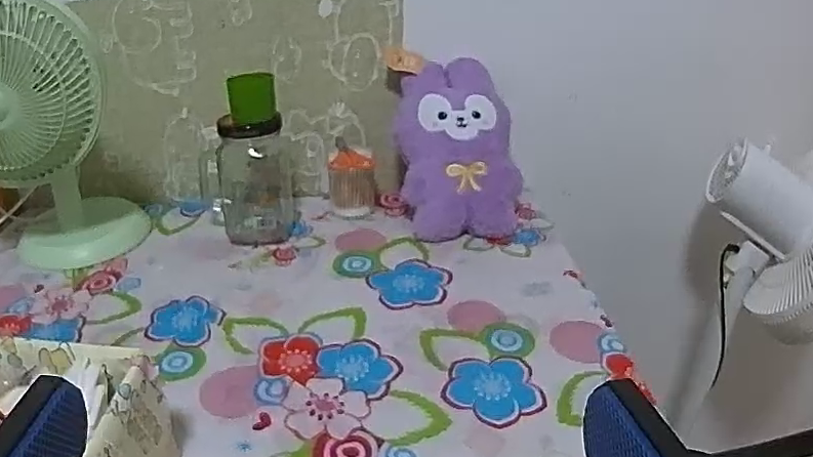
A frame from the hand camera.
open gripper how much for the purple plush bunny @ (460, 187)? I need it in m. Approximately 0.118 metres.
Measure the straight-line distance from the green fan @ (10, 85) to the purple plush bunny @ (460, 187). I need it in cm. Approximately 48.3 centimetres.
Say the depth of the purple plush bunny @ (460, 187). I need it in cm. Approximately 68.2 centimetres.
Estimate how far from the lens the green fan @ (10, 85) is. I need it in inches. Approximately 21.9 inches.
